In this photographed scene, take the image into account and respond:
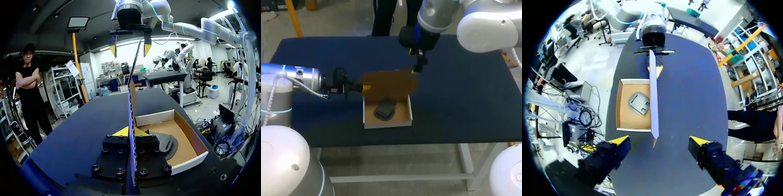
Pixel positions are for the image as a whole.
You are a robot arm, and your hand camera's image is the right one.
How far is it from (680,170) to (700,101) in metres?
0.363

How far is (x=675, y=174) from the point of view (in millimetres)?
304

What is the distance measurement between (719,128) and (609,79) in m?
1.376

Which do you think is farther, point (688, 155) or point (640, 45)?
point (640, 45)

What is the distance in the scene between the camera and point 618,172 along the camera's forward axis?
261mm

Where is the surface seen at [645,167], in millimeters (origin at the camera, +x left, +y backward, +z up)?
(56, -292, -267)

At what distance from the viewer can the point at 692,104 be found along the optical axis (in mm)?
396

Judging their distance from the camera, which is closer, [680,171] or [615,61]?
[680,171]

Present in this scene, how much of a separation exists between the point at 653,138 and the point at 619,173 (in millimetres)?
242

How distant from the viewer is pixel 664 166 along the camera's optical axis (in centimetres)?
30.7

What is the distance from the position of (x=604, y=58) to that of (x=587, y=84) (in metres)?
0.678

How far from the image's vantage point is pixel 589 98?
34.24 inches

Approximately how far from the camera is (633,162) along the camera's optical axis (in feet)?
0.945

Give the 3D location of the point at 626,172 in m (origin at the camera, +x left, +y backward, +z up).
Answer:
(0.140, -0.269, -0.298)

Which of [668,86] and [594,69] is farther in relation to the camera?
[594,69]

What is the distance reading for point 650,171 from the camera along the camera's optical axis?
0.291 metres

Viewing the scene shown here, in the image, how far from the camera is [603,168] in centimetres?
4.0

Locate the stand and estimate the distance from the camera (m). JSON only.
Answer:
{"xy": [639, 103], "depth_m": 0.331}
